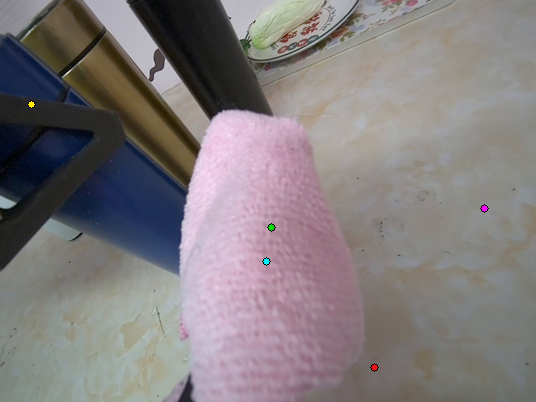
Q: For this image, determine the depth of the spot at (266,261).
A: 59 mm
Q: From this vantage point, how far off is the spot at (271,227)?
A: 63 mm
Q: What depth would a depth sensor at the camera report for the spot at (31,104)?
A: 87 mm
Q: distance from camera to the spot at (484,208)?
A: 203 mm
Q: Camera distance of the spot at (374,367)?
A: 179 mm
